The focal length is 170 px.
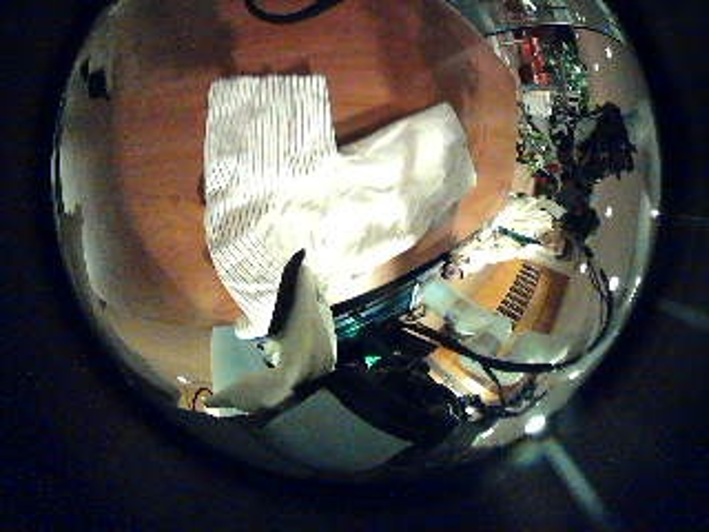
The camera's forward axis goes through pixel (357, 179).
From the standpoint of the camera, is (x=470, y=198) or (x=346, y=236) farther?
(x=470, y=198)

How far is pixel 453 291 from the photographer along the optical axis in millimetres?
406

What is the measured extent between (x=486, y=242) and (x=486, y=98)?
35.92 inches

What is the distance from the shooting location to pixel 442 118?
0.251m

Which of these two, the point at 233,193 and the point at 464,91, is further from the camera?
the point at 464,91

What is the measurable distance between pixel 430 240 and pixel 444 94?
298 millimetres

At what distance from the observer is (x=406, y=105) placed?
233 millimetres

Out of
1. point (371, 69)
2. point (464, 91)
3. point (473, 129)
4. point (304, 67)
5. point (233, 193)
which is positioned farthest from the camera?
point (473, 129)

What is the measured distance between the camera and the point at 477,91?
330 millimetres

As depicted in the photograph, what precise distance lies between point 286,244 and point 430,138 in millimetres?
245

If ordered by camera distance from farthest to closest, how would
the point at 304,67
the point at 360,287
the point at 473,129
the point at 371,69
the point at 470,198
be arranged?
the point at 470,198, the point at 473,129, the point at 360,287, the point at 371,69, the point at 304,67

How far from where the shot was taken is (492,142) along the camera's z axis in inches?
16.20

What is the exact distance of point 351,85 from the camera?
18.8 centimetres

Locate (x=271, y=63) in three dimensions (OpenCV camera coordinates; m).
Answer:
(-0.090, -0.122, 0.141)

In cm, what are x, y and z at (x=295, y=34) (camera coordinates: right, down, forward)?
(-6.9, -16.4, 14.4)

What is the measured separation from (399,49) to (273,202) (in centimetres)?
26.9

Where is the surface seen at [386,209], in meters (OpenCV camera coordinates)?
(0.041, 0.041, 0.225)

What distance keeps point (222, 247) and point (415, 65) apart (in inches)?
13.25

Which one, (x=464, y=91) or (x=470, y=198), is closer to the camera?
(x=464, y=91)

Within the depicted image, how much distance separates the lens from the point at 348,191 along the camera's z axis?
0.191 meters

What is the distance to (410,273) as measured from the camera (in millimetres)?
451

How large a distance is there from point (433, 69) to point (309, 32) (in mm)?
215

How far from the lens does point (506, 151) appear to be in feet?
1.619
